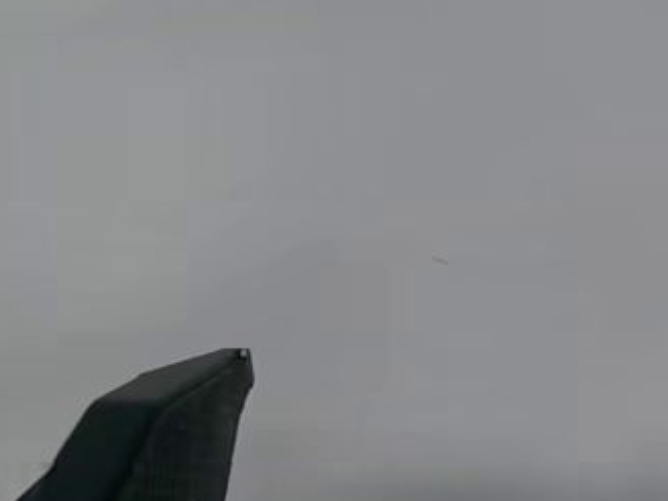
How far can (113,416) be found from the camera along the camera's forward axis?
0.075 metres

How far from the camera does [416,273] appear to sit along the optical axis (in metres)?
0.160

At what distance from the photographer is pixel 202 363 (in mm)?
97

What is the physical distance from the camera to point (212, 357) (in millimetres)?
102
